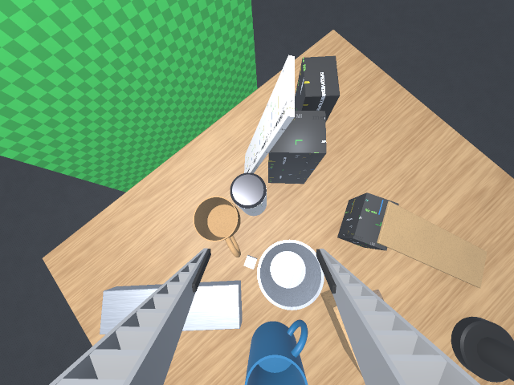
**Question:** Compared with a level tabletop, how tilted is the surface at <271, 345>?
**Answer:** 90 deg

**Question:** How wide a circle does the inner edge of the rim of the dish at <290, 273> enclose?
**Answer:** 4.1 inches

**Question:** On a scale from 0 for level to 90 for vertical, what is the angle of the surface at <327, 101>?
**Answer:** 90 deg

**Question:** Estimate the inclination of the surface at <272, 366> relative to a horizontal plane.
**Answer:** 0 deg

